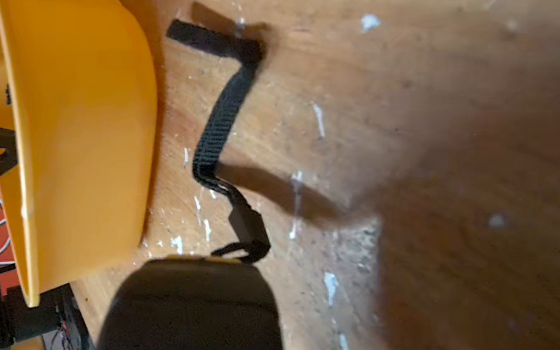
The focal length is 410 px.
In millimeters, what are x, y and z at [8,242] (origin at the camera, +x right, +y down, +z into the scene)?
(-525, 122, 711)

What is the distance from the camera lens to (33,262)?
0.166 metres

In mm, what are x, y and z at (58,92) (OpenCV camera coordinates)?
(-87, -30, 148)

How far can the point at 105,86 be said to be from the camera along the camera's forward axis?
0.537ft

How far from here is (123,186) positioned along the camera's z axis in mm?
188

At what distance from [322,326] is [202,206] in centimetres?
7.1

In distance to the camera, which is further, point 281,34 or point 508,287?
point 281,34

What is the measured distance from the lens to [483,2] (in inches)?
3.24

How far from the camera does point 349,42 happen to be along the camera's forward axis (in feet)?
0.345

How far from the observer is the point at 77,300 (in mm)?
427

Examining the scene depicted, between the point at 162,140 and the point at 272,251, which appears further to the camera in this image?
the point at 162,140

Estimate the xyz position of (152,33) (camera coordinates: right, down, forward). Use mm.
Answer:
(-61, -62, 186)

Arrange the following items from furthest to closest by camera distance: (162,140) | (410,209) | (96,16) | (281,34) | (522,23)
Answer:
(162,140) → (96,16) → (281,34) → (410,209) → (522,23)

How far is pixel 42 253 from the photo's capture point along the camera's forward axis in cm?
17.2

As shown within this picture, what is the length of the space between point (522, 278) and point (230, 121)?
0.306ft

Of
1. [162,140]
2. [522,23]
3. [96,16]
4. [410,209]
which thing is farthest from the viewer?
[162,140]

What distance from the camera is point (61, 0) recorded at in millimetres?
161

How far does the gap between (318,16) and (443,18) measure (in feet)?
0.108

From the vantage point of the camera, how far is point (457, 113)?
0.089m

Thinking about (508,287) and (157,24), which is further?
(157,24)

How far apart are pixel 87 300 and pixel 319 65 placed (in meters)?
0.365

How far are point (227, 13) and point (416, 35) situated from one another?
70 mm

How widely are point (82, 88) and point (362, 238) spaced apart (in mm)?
120
